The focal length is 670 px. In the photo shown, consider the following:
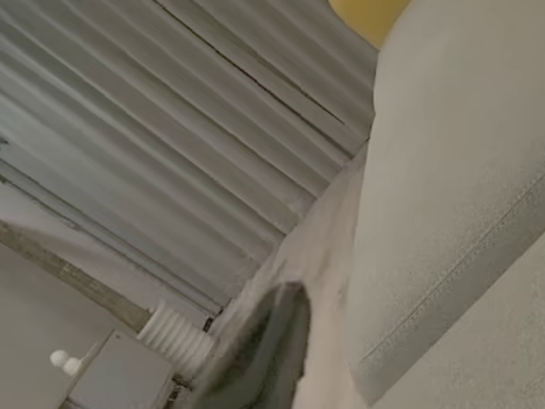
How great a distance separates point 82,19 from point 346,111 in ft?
4.514

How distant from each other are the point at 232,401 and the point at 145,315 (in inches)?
138.96

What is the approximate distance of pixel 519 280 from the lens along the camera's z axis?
1.283 feet

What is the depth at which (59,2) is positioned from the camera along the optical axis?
3.704 metres

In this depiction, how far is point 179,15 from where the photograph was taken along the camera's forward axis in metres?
3.613

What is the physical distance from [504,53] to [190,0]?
2951 millimetres

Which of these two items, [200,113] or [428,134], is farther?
[200,113]

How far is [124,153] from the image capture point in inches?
154.05

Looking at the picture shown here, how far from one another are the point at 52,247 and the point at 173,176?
2.310ft

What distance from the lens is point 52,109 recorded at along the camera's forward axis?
12.808 feet

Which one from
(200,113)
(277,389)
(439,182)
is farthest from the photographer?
(200,113)

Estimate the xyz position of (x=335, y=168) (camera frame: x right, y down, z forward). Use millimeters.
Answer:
(351, -199, 3743)

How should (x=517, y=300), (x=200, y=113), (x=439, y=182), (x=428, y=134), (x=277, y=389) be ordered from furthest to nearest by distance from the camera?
(x=200, y=113)
(x=428, y=134)
(x=439, y=182)
(x=517, y=300)
(x=277, y=389)

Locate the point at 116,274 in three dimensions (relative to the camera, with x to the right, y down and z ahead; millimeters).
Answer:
(-825, 392, 3961)

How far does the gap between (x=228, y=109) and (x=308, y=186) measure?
579 mm

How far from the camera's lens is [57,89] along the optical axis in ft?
12.667

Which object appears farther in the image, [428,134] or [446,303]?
[428,134]

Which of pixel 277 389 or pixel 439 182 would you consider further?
pixel 439 182

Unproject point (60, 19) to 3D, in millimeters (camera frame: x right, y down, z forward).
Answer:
(-1017, -911, 3731)

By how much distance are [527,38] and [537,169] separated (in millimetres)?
292

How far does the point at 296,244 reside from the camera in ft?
11.259

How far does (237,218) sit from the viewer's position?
12.898ft

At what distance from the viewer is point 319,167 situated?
3.754m
